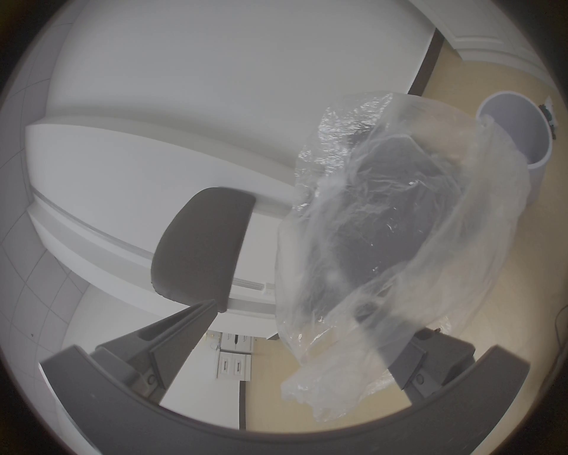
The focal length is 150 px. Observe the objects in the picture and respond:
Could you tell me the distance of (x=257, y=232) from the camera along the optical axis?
59.5cm

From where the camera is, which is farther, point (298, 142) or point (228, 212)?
point (298, 142)

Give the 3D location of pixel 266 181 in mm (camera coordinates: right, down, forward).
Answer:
(-59, -156, 498)

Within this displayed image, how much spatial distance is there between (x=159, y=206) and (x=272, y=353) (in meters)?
1.542

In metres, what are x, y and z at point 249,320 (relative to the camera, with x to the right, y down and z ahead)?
(-0.235, 0.632, 0.927)

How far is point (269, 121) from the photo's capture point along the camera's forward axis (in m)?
0.605

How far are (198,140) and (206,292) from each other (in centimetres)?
59.5

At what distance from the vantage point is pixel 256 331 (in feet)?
3.495

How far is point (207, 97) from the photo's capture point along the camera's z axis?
51.0 centimetres

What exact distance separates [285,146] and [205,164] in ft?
1.312

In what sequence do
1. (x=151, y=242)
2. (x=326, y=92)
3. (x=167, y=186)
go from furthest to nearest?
1. (x=151, y=242)
2. (x=326, y=92)
3. (x=167, y=186)

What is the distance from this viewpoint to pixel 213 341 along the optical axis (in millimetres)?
1718

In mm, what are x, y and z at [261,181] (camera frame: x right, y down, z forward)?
(-73, -156, 497)

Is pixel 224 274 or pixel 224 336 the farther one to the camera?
pixel 224 336

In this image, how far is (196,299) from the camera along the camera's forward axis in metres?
0.255

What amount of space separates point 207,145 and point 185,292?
1.715 feet

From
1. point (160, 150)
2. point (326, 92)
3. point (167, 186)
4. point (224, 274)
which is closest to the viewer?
point (224, 274)

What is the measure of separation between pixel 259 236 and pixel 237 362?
6.743 ft

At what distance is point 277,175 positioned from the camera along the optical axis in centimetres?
53.3

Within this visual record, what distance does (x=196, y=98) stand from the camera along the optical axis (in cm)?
50.2

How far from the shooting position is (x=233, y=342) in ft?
5.535

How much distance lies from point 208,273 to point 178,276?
0.214 ft

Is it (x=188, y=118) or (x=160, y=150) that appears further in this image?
(x=188, y=118)
